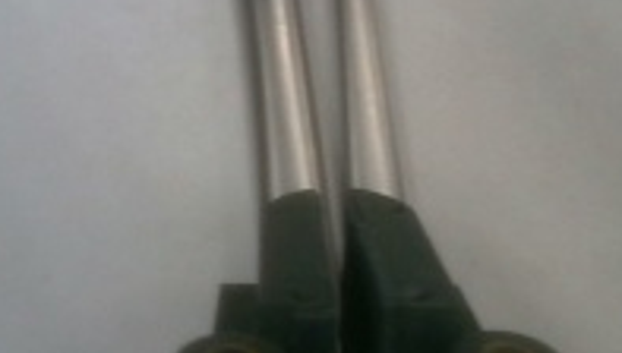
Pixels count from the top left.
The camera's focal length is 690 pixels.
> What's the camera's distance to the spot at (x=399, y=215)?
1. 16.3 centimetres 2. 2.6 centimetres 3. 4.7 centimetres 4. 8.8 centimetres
4. 8.8 centimetres
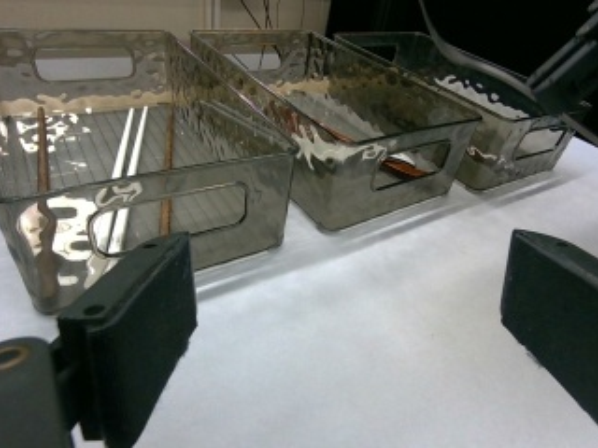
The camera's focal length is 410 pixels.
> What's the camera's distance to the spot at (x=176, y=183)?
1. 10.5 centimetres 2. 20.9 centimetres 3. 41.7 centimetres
2. 20.9 centimetres
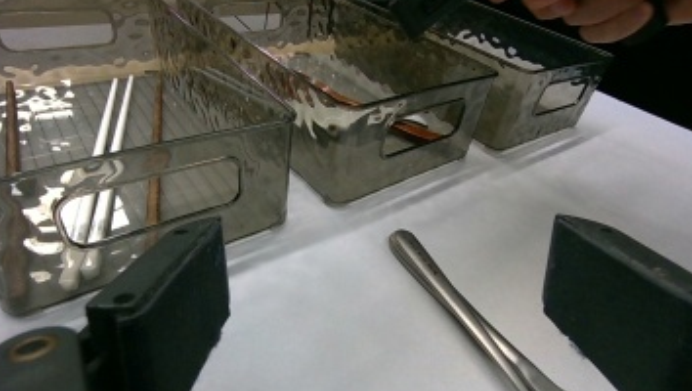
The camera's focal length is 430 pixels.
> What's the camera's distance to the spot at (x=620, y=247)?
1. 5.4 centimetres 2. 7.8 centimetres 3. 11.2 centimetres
2. 7.8 centimetres
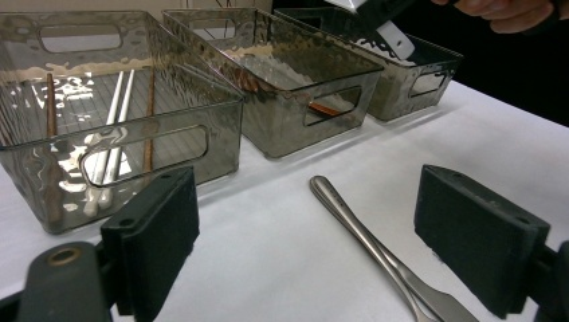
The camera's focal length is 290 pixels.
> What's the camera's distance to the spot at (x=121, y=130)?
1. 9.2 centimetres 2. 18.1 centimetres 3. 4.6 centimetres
2. 18.1 centimetres
